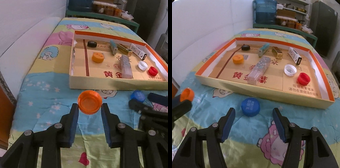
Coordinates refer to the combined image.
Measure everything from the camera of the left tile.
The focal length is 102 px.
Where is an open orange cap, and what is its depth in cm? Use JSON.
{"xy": [90, 102], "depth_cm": 12.6}
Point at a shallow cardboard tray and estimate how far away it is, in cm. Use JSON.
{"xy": [108, 84], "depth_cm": 18.2}
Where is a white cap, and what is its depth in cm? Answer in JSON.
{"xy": [143, 65], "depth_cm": 26.7}
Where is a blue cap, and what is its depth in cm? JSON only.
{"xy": [138, 95], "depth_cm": 18.1}
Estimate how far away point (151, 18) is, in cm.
163.2
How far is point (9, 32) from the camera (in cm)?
11.2
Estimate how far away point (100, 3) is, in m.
0.840
